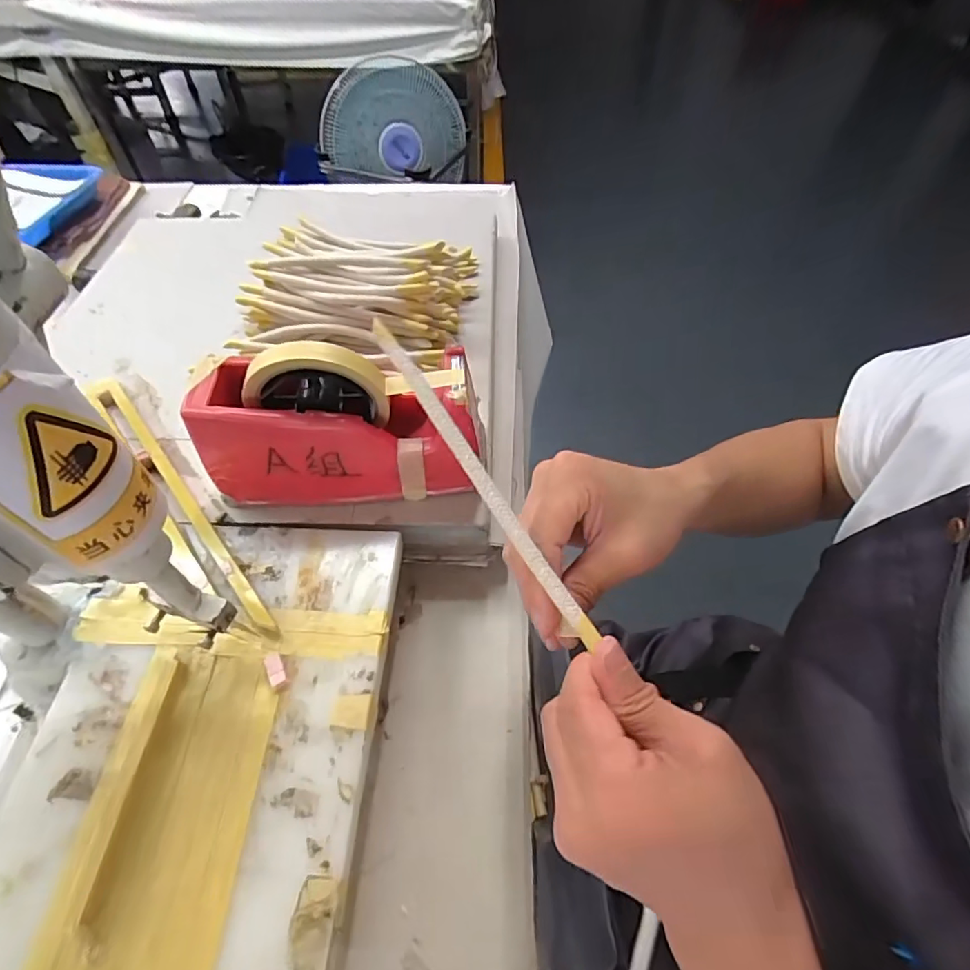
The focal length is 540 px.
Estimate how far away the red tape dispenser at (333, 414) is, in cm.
39.7
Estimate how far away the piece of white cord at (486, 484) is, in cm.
27.2
